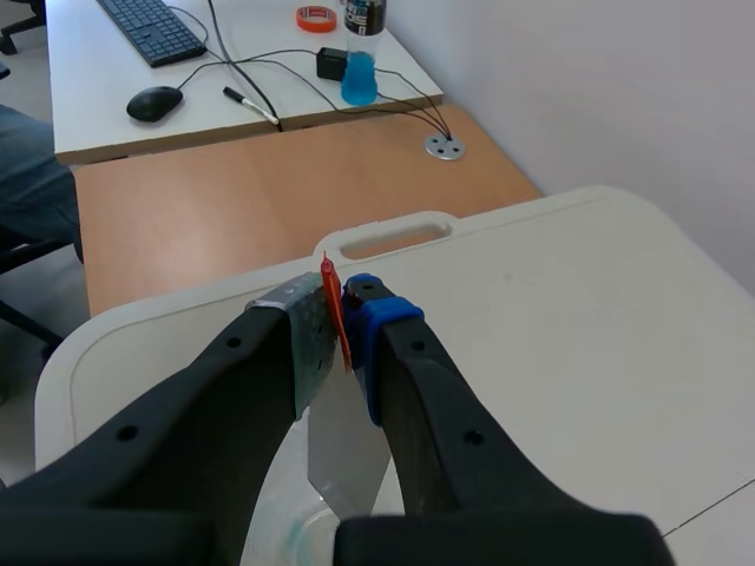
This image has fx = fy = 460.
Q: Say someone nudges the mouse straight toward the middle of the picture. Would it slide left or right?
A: right
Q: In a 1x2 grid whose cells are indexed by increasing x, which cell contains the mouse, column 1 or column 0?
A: column 0
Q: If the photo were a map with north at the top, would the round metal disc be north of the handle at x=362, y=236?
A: yes
